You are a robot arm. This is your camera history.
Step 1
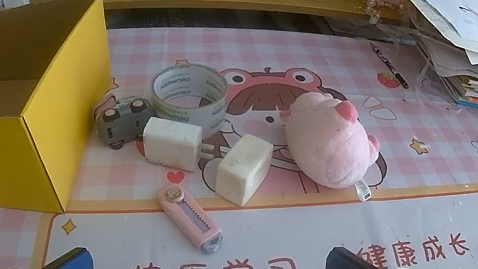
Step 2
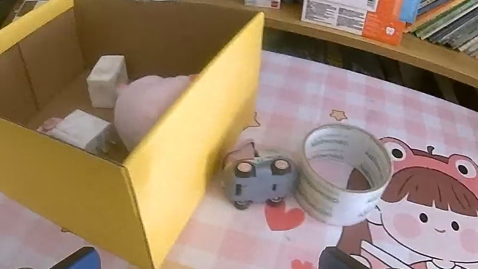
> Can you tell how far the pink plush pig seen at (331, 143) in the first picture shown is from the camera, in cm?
It's 29.6cm away.
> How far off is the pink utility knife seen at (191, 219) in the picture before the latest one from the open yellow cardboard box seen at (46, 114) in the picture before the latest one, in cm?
The distance is about 14.8cm.
